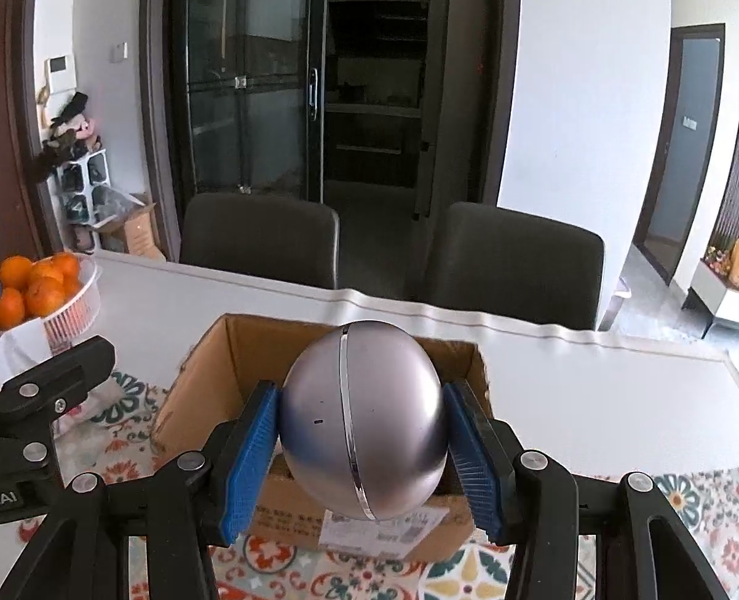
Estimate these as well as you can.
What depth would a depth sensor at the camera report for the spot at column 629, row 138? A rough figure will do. ~1052 mm.
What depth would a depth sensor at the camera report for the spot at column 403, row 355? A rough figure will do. ~109 mm.
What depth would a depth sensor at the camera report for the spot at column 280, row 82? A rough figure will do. ~1316 mm.
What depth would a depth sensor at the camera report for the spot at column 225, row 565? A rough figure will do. ~263 mm.
